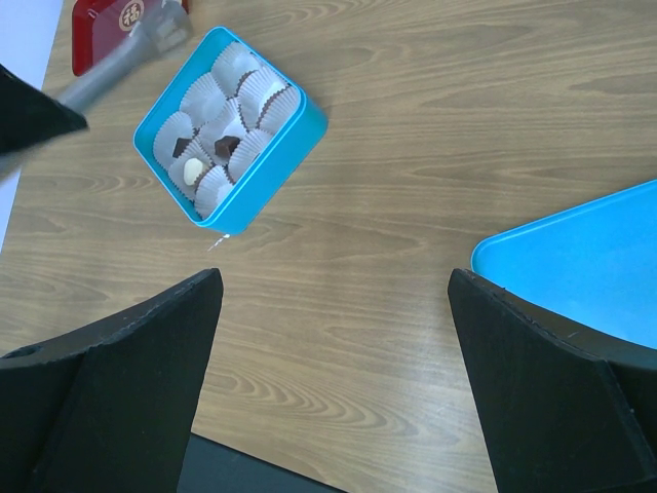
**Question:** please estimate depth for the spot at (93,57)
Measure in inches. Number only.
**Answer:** 26

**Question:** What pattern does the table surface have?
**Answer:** Wood grain

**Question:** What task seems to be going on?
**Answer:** Packing or unpacking a box of chocolates

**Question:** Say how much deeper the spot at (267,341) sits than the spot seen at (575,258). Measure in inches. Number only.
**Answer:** 4

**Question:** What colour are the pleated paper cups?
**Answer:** White

